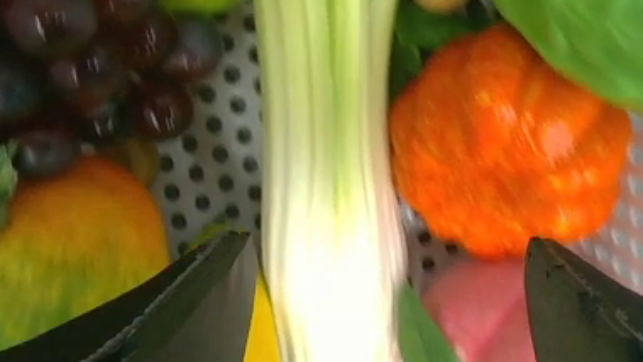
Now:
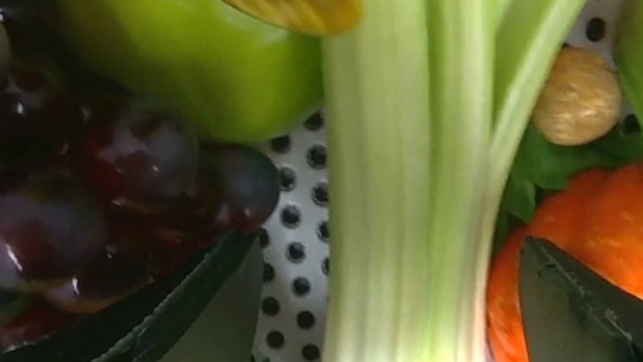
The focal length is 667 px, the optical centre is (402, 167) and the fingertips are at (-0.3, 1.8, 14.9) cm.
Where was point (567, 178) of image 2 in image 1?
[442, 42]
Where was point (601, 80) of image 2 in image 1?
out of view
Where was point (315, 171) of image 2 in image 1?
[249, 35]
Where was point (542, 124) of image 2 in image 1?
out of view
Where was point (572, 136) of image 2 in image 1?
out of view
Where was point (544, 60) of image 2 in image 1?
out of view
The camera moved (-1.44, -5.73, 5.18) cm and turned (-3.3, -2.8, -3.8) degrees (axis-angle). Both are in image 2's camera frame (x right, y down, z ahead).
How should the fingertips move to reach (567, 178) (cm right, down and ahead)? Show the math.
Match in image 1: (442, 42)
Lens distortion: small
Without the rotation = (442, 42) rotated by (3.3, 2.8, 3.8) degrees = (485, 5)
Parallax in y = 5 − 178 = -173 px
Pixels from centre = 5 − 167 = -162 px
Depth = (focal length × move down − pixels from centre × move ahead) / parallax = (667 × (-5.73) − (-162) × 5.18) / (-173) = (-3821.91 − (-839.16)) / (-173) = -2982.75 / (-173) = 17.2 cm
Right of the camera = (x − centre x) × depth / focal length = (567 − 402) × 17.2 / 667 = 4.3 cm
Down from the camera = (y − centre y) × depth / focal length = (178 − 167) × 17.2 / 667 = 0.3 cm
From the fingertips = (right, down, depth) − fingertips = (4.3, 0.3, 17.2) − (-0.3, 1.8, 14.9) = (4.6, -1.5, 2.3) cm
Between the fingers? no
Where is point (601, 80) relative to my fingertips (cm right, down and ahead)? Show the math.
Match in image 1: out of view, so can't triangulate
Estimated depth ≈ 15.3 cm
Right of the camera = (x − centre x) × depth / focal length = (601 − 402) × 15.3 / 667 = 4.6 cm
Down from the camera = (y − centre y) × depth / focal length = (80 − 167) × 15.3 / 667 = -2.0 cm
From the fingertips = (right, down, depth) − fingertips = (4.6, -2.0, 15.3) − (-0.3, 1.8, 14.9) = (4.9, -3.8, 0.4) cm
Between the fingers? no
